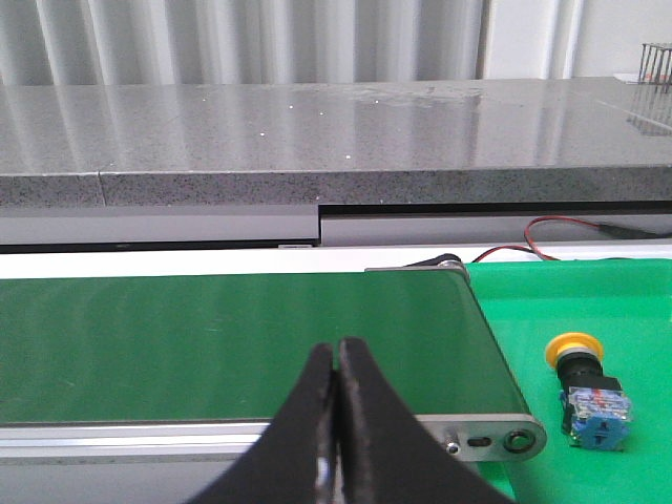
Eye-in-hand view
1. Range to the bright green mat at [618, 303]?
471 mm
2. How far off is the surface at [244, 265] from whoever took this picture?
563 mm
3. Check: the surface at [117, 333] nearer than 500 mm to camera?
yes
4. Is the button at [588, 390] nearer the camera than the surface at [226, 251], or is it the reverse?
the button at [588, 390]
5. Work out how far the green conveyor belt at [232, 345] is from the camera's viewpoint.
320 mm
